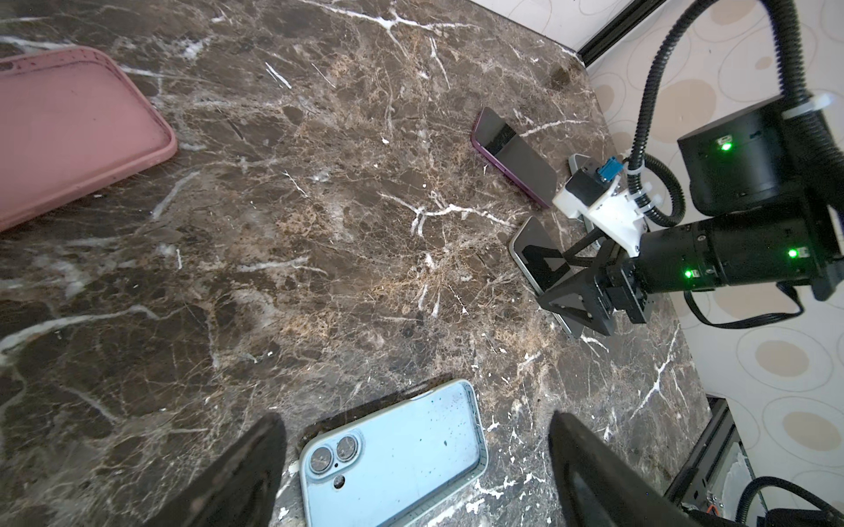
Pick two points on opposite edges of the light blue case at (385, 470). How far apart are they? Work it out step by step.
True size ≈ 15.3 cm
Edge pixels: (303, 504), (483, 430)
Apparent size = √((483 − 303)² + (504 − 430)²) = 195 px
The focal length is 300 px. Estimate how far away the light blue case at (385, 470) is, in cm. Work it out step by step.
Depth = focal length × true size ÷ apparent size = 300 × 15.3 ÷ 195 = 23.5 cm
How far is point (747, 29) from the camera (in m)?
0.49
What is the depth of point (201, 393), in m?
0.18
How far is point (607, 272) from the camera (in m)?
0.28
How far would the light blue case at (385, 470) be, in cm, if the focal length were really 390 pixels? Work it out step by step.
Depth = focal length × true size ÷ apparent size = 390 × 15.3 ÷ 195 = 30.6 cm
